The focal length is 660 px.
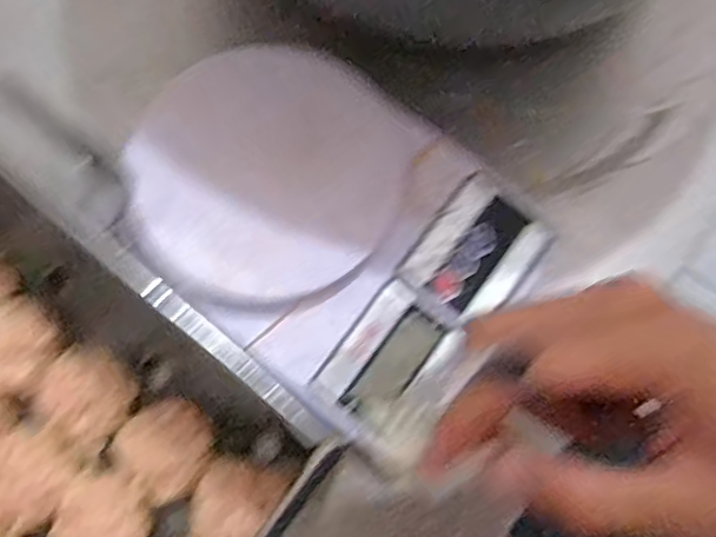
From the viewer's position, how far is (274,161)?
33.5 cm

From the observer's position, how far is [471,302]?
340mm

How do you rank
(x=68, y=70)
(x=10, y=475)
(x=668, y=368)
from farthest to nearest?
(x=68, y=70) → (x=10, y=475) → (x=668, y=368)

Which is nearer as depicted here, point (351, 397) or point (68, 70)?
point (351, 397)

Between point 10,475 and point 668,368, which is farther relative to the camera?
point 10,475

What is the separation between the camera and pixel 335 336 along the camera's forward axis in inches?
12.81

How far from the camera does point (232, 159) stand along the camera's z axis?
332 mm

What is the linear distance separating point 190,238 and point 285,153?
6.5 cm

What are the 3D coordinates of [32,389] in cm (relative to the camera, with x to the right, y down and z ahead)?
(-15.6, 5.8, 31.0)

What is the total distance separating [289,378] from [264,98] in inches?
5.63

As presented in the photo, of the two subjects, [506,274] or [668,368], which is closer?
[668,368]

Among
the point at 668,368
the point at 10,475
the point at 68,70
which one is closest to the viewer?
the point at 668,368

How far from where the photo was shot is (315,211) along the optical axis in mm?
332

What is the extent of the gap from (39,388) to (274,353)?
114 millimetres

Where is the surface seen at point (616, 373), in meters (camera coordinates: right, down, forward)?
(0.078, 0.032, 0.204)

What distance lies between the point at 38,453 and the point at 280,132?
0.638ft

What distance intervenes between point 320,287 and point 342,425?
2.66 inches

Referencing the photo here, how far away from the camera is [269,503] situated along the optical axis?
0.290m

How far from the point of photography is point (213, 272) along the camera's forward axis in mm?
321

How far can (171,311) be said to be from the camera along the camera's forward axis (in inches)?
9.81

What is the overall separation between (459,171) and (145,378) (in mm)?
189

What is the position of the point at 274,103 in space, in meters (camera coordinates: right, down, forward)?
(-0.043, -0.085, 0.339)

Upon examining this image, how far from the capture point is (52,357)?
314 mm
